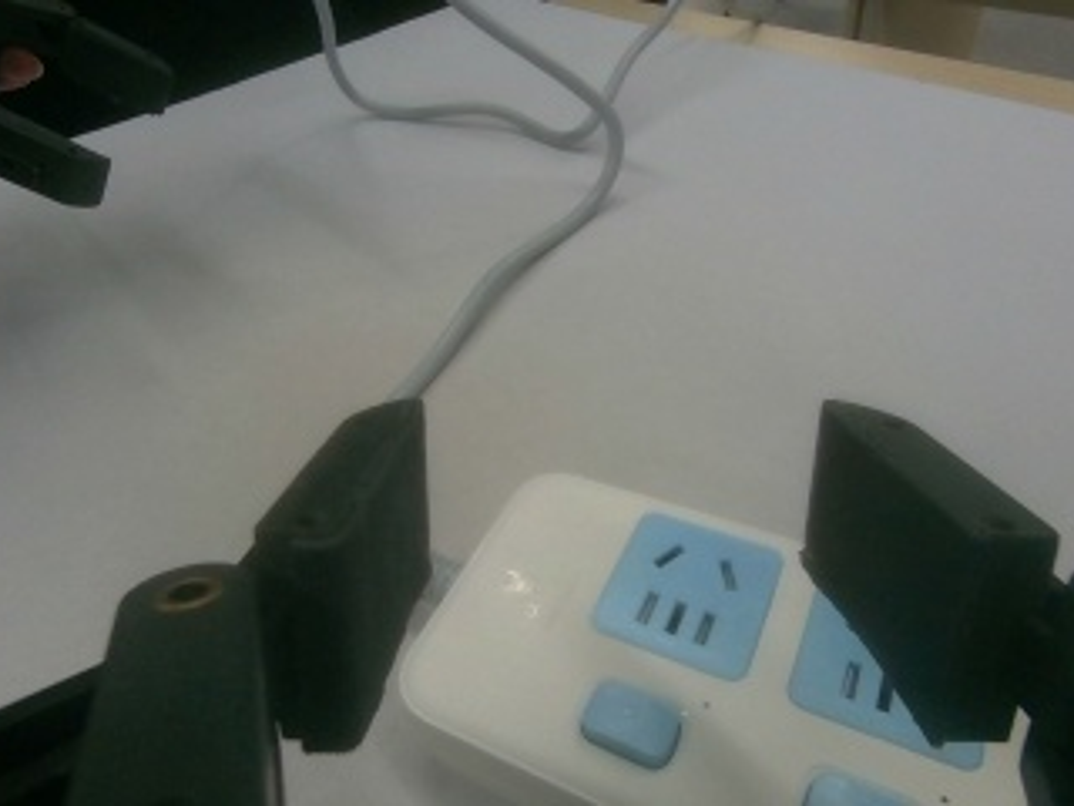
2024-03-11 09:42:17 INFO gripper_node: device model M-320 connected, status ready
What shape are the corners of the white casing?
Smoothly rounded
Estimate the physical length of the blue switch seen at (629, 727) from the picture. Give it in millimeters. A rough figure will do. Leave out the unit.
17
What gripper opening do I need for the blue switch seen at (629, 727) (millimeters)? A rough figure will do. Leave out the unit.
12
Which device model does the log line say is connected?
The log line says device model M-320 is connected.
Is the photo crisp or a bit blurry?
A bit blurry and grainy
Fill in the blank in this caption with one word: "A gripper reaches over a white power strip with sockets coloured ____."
Blue
